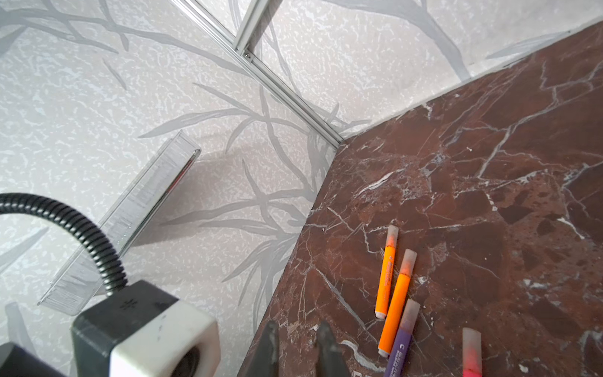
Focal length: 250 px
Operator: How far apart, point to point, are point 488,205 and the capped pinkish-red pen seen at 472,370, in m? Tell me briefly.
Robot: They're about 0.178 m apart.
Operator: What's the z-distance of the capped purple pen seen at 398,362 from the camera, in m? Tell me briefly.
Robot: Roughly 0.293 m.
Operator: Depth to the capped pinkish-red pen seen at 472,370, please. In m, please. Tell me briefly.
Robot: Looks like 0.237 m.
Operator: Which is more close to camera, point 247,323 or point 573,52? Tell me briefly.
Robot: Point 573,52, by the look of it.
